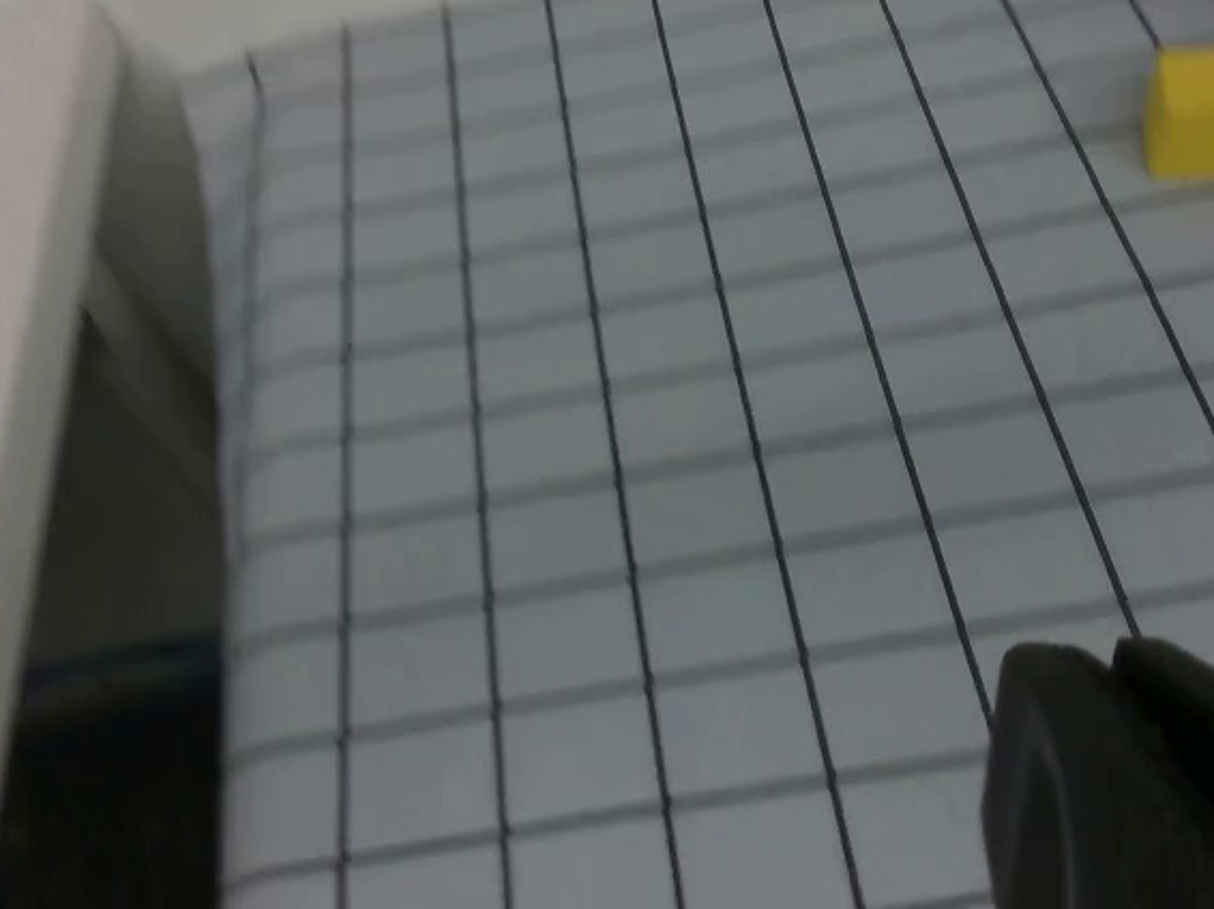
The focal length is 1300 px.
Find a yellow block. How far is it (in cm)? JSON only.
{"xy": [1210, 110], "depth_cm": 49.0}
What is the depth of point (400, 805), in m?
0.402
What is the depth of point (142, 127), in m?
0.692
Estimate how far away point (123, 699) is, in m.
1.200
